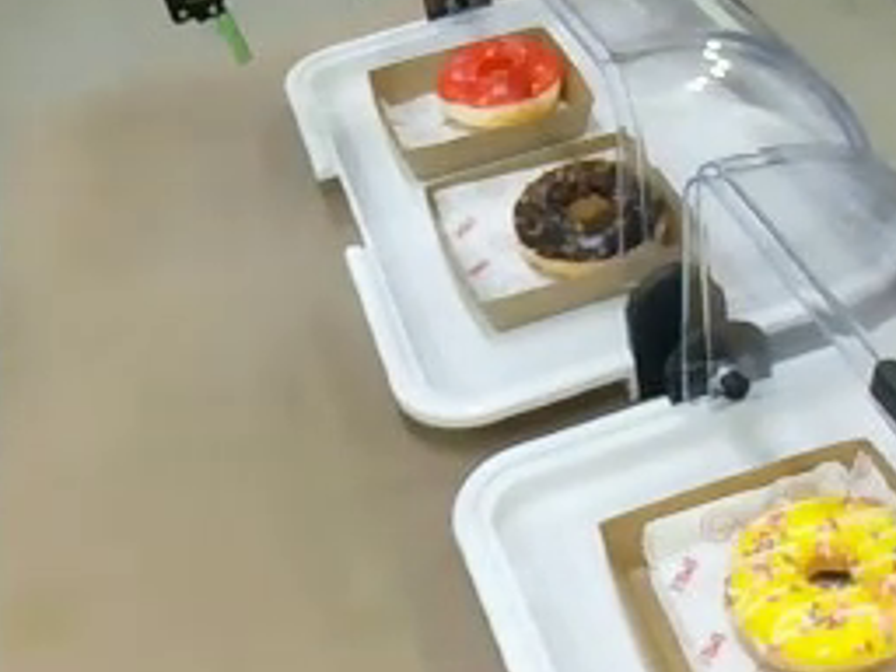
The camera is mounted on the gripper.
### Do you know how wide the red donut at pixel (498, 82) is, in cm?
9.1 centimetres

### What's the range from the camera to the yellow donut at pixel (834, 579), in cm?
55.2 centimetres

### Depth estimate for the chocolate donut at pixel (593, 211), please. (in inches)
30.2 inches

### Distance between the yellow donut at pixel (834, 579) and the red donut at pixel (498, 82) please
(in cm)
48.2 centimetres

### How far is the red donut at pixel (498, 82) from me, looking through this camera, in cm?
89.3 centimetres

